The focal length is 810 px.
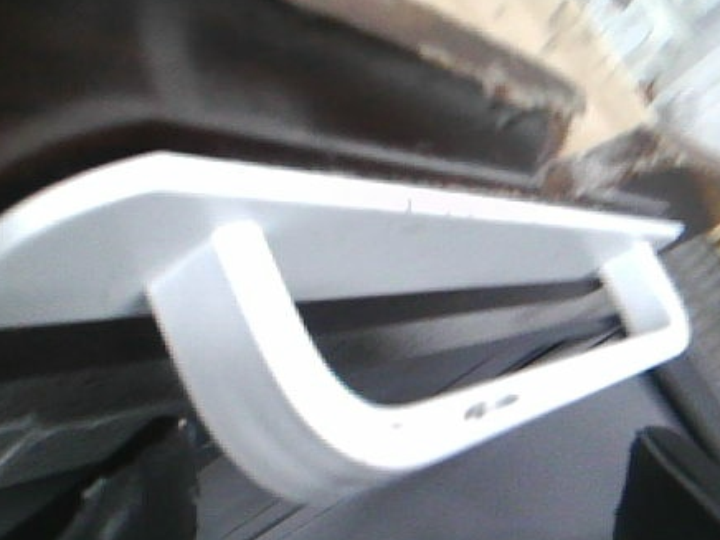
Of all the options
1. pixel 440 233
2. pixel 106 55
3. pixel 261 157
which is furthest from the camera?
pixel 440 233

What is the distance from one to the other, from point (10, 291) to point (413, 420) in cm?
4.3

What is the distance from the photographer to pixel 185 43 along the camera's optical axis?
0.201 ft

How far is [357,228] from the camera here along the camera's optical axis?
0.099m

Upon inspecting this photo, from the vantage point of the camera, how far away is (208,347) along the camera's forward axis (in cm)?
8.7

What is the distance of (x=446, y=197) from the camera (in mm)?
109

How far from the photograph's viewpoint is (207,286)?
0.086 meters

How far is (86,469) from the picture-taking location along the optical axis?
0.248 meters

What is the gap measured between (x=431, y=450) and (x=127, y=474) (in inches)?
1.36

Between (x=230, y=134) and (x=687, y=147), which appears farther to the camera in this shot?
(x=687, y=147)

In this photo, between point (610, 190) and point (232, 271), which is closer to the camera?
point (232, 271)

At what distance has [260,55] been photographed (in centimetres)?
6.7

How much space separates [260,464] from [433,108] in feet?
0.139

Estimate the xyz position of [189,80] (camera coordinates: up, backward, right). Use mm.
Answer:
(15, -65, -13)

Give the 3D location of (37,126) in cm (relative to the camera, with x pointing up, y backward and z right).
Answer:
(1.1, -6.3, -2.4)

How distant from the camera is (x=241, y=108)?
0.072 metres

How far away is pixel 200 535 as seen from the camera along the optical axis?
397 millimetres

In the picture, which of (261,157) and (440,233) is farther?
(440,233)

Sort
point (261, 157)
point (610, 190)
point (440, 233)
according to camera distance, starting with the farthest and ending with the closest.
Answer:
1. point (610, 190)
2. point (440, 233)
3. point (261, 157)

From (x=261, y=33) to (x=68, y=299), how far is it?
3.6cm

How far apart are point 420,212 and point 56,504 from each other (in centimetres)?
5.3

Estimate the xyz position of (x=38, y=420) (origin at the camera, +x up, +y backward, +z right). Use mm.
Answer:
(-37, -213, -80)

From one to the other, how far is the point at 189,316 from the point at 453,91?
3.7 centimetres
